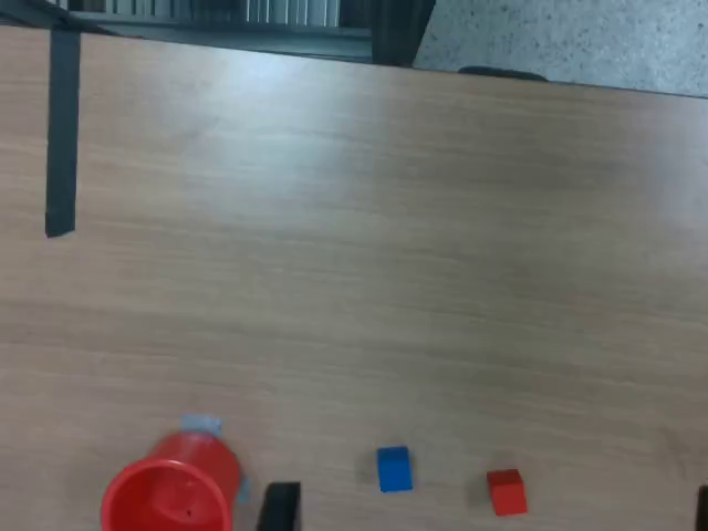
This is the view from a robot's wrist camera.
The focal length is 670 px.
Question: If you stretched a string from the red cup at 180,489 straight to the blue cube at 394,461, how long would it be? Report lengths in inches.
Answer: Roughly 7.0 in in a straight line.

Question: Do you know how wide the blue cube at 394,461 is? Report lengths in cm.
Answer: Probably around 2.5 cm.

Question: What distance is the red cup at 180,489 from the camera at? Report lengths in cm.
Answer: The depth is 55.8 cm.

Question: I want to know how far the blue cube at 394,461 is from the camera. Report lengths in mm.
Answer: It's roughly 529 mm from the lens.

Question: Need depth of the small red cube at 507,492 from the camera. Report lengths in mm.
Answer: I'd say 528 mm.

